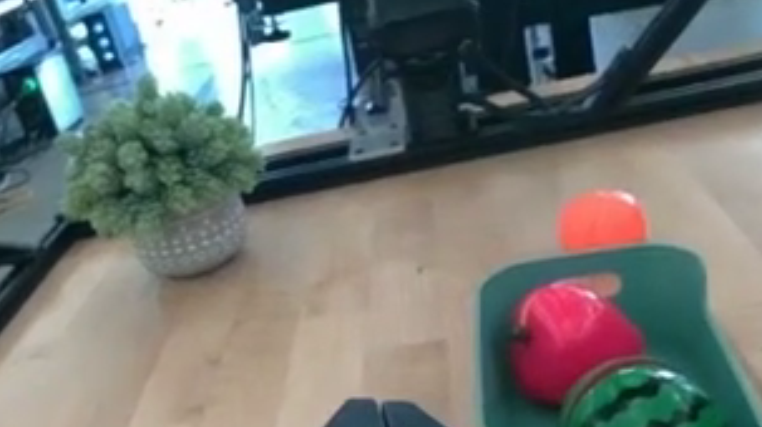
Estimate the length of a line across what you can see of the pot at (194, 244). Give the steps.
Real size ~ 8.2 cm
Opposite edges: (144, 264), (244, 223)
Size in pixels = sqrt((244 - 144)**2 + (264 - 223)**2) = 108 px
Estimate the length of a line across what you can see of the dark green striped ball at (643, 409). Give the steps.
Real size ~ 5.7 cm
Opposite edges: (559, 417), (714, 403)
Size in pixels = sqrt((714 - 559)**2 + (417 - 403)**2) = 156 px
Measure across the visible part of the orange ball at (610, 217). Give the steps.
Real size ~ 4.9 cm
Opposite edges: (560, 222), (645, 214)
Size in pixels = sqrt((645 - 560)**2 + (222 - 214)**2) = 85 px
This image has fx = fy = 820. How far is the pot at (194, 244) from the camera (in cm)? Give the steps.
Distance = focal length * real size / size in pixels = 820 * 8.2 / 108 = 62.3 cm
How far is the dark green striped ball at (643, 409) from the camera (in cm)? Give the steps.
Distance = focal length * real size / size in pixels = 820 * 5.7 / 156 = 30.0 cm
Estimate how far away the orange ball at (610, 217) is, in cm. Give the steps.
Distance = focal length * real size / size in pixels = 820 * 4.9 / 85 = 47.3 cm
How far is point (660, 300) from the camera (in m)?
0.40
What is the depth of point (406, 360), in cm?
46.7
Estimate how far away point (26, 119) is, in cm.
455.3
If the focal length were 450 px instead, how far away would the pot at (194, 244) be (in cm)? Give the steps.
Distance = focal length * real size / size in pixels = 450 * 8.2 / 108 = 34.2 cm
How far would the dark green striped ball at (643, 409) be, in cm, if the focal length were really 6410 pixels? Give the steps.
Distance = focal length * real size / size in pixels = 6410 * 5.7 / 156 = 234.2 cm
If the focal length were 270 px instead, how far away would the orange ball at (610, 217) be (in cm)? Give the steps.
Distance = focal length * real size / size in pixels = 270 * 4.9 / 85 = 15.6 cm
